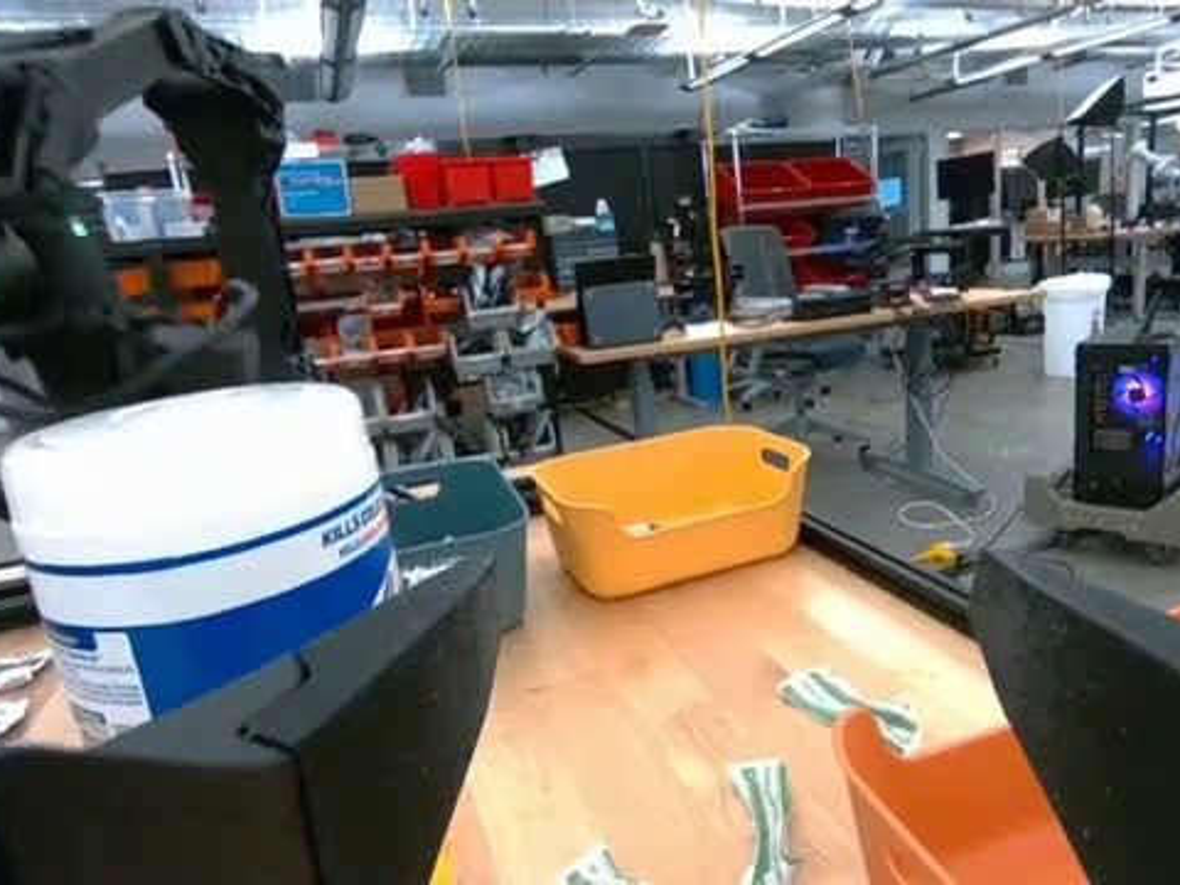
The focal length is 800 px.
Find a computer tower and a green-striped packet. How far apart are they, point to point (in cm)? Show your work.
Computer tower: pixel (1136, 372), depth ≈ 224.8 cm
Green-striped packet: pixel (760, 778), depth ≈ 37.4 cm
Gap across the image ≈ 136.4 cm
Depth gap = 224.8 - 37.4 = 187.4 cm
Distance = sqrt(gap across the image^2 + depth gap^2) = sqrt(136.4^2 + 187.4^2) = 231.8 cm
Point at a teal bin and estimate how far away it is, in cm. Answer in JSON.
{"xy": [460, 512], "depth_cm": 68.0}
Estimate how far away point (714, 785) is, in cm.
37.6
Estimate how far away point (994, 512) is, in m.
2.75
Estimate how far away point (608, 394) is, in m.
4.06
